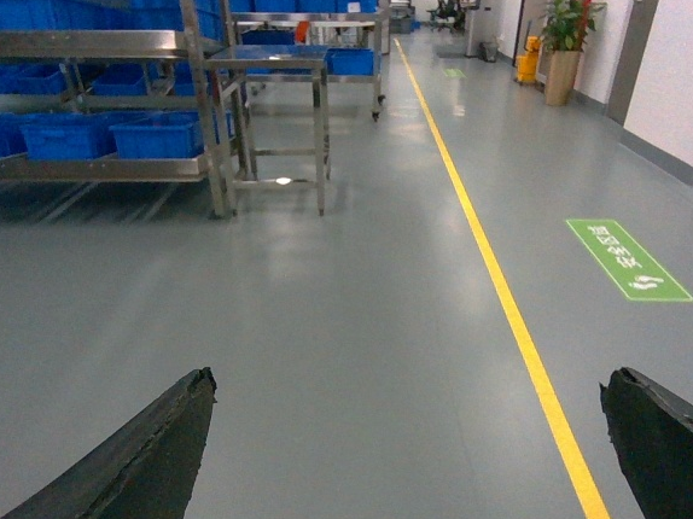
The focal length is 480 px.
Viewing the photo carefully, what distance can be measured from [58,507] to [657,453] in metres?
0.094

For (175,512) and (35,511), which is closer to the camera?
(35,511)

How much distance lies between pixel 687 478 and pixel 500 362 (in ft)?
5.147

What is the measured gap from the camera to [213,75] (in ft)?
7.525

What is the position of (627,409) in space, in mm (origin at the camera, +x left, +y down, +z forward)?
(-54, 29, 91)

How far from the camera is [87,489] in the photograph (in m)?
0.066

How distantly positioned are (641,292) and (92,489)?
220.3 cm

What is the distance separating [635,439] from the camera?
0.288 ft

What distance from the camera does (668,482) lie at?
0.263ft

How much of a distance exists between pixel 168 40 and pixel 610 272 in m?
2.106

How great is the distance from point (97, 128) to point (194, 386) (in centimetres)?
262.6

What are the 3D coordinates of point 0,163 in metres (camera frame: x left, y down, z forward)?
(1.602, -0.444, 2.302)

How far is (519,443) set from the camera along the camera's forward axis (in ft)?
4.179

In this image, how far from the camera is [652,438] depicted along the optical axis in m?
0.084

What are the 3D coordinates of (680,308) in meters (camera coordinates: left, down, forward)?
(-1.275, 0.188, 1.802)

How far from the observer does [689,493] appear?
0.249 feet

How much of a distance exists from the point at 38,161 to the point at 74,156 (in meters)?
0.159

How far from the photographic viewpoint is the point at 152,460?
7.4cm

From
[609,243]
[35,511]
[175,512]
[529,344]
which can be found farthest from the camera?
[609,243]

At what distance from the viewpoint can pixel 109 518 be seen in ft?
0.210

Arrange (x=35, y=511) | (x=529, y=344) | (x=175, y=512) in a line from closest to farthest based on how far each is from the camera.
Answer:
(x=35, y=511), (x=175, y=512), (x=529, y=344)
